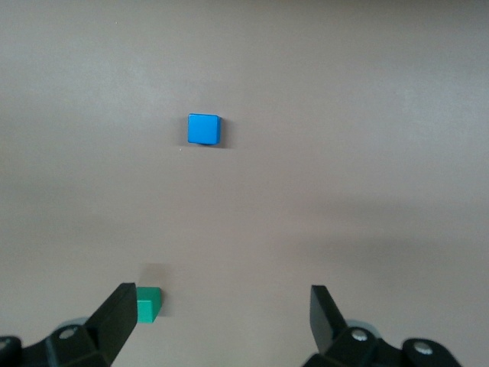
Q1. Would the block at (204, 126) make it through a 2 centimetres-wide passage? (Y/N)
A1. N

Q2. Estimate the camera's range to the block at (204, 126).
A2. The block at (204, 126) sits about 50.2 centimetres away.

